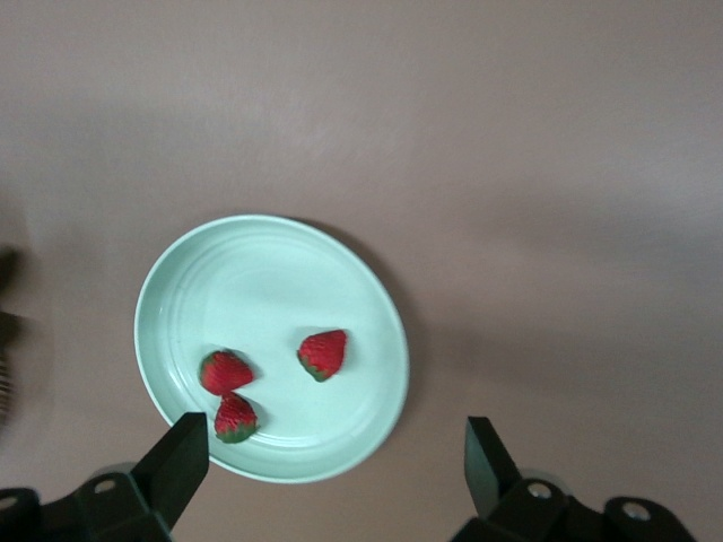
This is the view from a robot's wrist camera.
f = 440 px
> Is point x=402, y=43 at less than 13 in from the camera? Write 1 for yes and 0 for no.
1
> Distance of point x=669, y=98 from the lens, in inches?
9.7
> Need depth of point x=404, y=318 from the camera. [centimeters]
30.5
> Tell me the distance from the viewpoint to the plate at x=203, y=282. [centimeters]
32.1
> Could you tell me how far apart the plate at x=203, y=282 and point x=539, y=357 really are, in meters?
0.243
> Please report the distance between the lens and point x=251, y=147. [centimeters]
29.6
